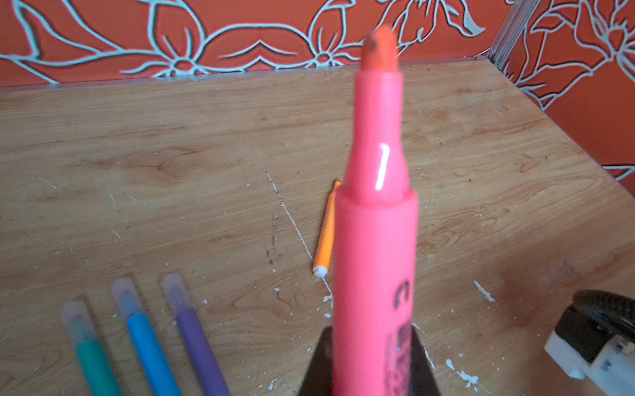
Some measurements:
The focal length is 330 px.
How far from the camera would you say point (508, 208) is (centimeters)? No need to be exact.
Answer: 44 centimeters
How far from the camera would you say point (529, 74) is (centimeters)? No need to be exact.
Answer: 68 centimeters
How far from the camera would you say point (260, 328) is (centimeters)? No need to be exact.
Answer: 32 centimeters
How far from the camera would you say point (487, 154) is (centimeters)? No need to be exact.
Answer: 50 centimeters
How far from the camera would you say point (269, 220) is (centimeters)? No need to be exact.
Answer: 38 centimeters
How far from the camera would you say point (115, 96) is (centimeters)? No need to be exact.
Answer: 46 centimeters
